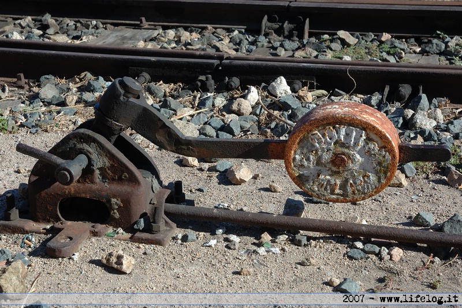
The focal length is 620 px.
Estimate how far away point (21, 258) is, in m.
3.73
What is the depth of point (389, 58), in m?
7.08
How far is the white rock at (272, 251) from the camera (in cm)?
382.6
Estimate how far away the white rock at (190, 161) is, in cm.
502.3
